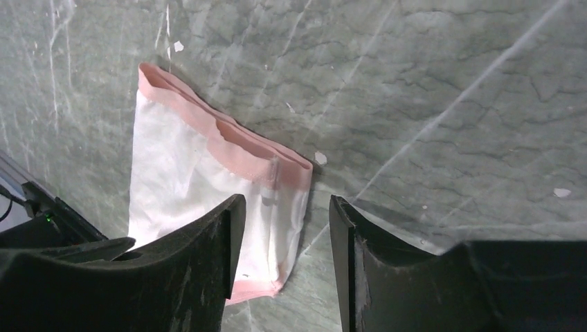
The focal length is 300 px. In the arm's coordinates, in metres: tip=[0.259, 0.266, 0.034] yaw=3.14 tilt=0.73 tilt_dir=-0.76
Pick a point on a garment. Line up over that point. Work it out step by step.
Garment: pixel (204, 160)
Going straight down, the gripper lands at: (306, 188)
Error right in the picture ~ -0.070 m
Error up in the picture ~ 0.005 m
Picture right, in the arm's axes = (cos(yaw), sin(yaw)) = (cos(3.14), sin(3.14)) = (-1.000, 0.002)
Picture up, in the arm's axes = (-sin(yaw), cos(yaw)) = (-0.002, -1.000)
Move = error right * picture right + error up * picture up = -0.070 * (-1.000, 0.002) + 0.005 * (-0.002, -1.000) = (0.070, -0.005) m
New position = tip + move = (0.259, 0.266) + (0.070, -0.005) = (0.329, 0.261) m
Length of the move = sqrt(0.070**2 + (-0.005)**2) = 0.070 m
Lined up before moving (within 0.02 m)? 0.070 >= 0.02, so no
